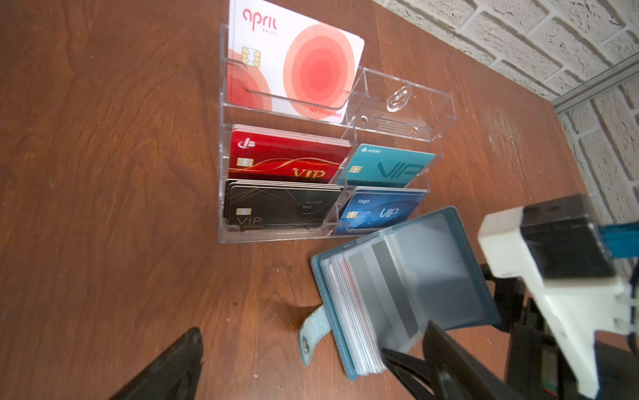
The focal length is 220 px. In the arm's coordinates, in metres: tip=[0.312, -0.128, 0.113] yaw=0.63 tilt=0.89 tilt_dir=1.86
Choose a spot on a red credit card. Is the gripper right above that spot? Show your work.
Red credit card: at (274, 157)
Where the gripper would land: (261, 319)
Offset right in the image ≈ -0.011 m, after correcting for the viewing angle (in raw pixels, the point is right of the landing spot)
Offset up in the image ≈ 0.105 m
Image right, in the arm's axes = (cos(yaw), sin(yaw)) = (cos(0.63), sin(0.63)) = (0.808, 0.589)
Image up, in the arm's axes = (-sin(yaw), cos(yaw)) = (-0.589, 0.808)
Move = offset right × image right + offset up × image up = -0.011 × (0.808, 0.589) + 0.105 × (-0.589, 0.808) = (-0.071, 0.078) m
Target = tip + move = (0.312, -0.128) + (-0.071, 0.078) = (0.241, -0.050) m
Length of the move = √((-0.071)² + 0.078²) = 0.105 m
Lined up (within 0.02 m)? 0.105 ≥ 0.02, so no
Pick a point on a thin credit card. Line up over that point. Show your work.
Thin credit card: at (380, 165)
Where the gripper would land: (261, 319)
Offset right in the image ≈ 0.088 m
Offset up in the image ≈ 0.121 m
Image right, in the arm's axes = (cos(yaw), sin(yaw)) = (cos(0.63), sin(0.63)) = (0.808, 0.589)
Image up, in the arm's axes = (-sin(yaw), cos(yaw)) = (-0.589, 0.808)
Move = offset right × image right + offset up × image up = 0.088 × (0.808, 0.589) + 0.121 × (-0.589, 0.808) = (0.000, 0.150) m
Target = tip + move = (0.312, -0.128) + (0.000, 0.150) = (0.312, 0.022) m
Length of the move = √(0.000² + 0.150²) = 0.150 m
Lined up to begin with (within 0.02 m)? 0.150 ≥ 0.02, so no
